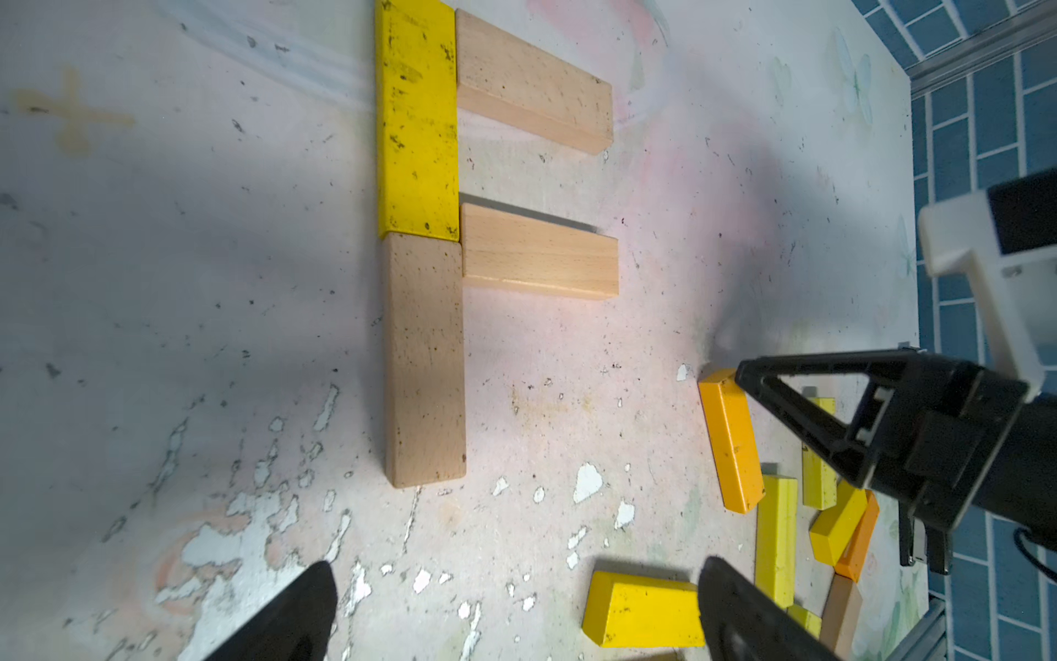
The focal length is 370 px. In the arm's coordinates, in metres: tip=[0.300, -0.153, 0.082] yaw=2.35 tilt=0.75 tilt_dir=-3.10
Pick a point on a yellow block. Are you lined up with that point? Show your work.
Yellow block: at (413, 23)
Spot straight below the gripper: (428, 493)
Error right in the image ≈ -0.014 m
Error up in the image ≈ 0.172 m
Image right, in the arm's axes = (cos(yaw), sin(yaw)) = (cos(2.35), sin(2.35)) = (-0.703, 0.711)
Image up, in the arm's axes = (-sin(yaw), cos(yaw)) = (-0.711, -0.703)
Move = error right × image right + error up × image up = -0.014 × (-0.703, 0.711) + 0.172 × (-0.711, -0.703) = (-0.112, -0.131) m
Target = tip + move = (0.300, -0.153) + (-0.112, -0.131) = (0.188, -0.284) m
Distance to move = √((-0.112)² + (-0.131)²) = 0.172 m
Lined up (within 0.02 m)? 0.172 ≥ 0.02, so no
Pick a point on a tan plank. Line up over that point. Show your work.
Tan plank: at (519, 86)
Spot straight below the gripper: (428, 493)
Error right in the image ≈ 0.034 m
Error up in the image ≈ 0.167 m
Image right, in the arm's axes = (cos(yaw), sin(yaw)) = (cos(2.35), sin(2.35)) = (-0.703, 0.711)
Image up, in the arm's axes = (-sin(yaw), cos(yaw)) = (-0.711, -0.703)
Move = error right × image right + error up × image up = 0.034 × (-0.703, 0.711) + 0.167 × (-0.711, -0.703) = (-0.143, -0.093) m
Target = tip + move = (0.300, -0.153) + (-0.143, -0.093) = (0.157, -0.246) m
Distance to move = √((-0.143)² + (-0.093)²) = 0.171 m
Already lined up (within 0.02 m)? 0.171 ≥ 0.02, so no
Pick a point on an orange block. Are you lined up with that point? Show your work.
Orange block: at (849, 565)
Spot straight below the gripper: (428, 493)
Error right in the image ≈ 0.396 m
Error up in the image ≈ -0.118 m
Image right, in the arm's axes = (cos(yaw), sin(yaw)) = (cos(2.35), sin(2.35)) = (-0.703, 0.711)
Image up, in the arm's axes = (-sin(yaw), cos(yaw)) = (-0.711, -0.703)
Move = error right × image right + error up × image up = 0.396 × (-0.703, 0.711) + (-0.118) × (-0.711, -0.703) = (-0.194, 0.365) m
Target = tip + move = (0.300, -0.153) + (-0.194, 0.365) = (0.106, 0.212) m
Distance to move = √((-0.194)² + 0.365²) = 0.413 m
Lined up (within 0.02 m)? 0.413 ≥ 0.02, so no
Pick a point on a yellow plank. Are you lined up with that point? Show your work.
Yellow plank: at (724, 402)
Spot straight below the gripper: (428, 493)
Error right in the image ≈ 0.189 m
Error up in the image ≈ 0.029 m
Image right, in the arm's axes = (cos(yaw), sin(yaw)) = (cos(2.35), sin(2.35)) = (-0.703, 0.711)
Image up, in the arm's axes = (-sin(yaw), cos(yaw)) = (-0.711, -0.703)
Move = error right × image right + error up × image up = 0.189 × (-0.703, 0.711) + 0.029 × (-0.711, -0.703) = (-0.153, 0.114) m
Target = tip + move = (0.300, -0.153) + (-0.153, 0.114) = (0.147, -0.039) m
Distance to move = √((-0.153)² + 0.114²) = 0.191 m
Lined up (within 0.02 m)? 0.191 ≥ 0.02, so no
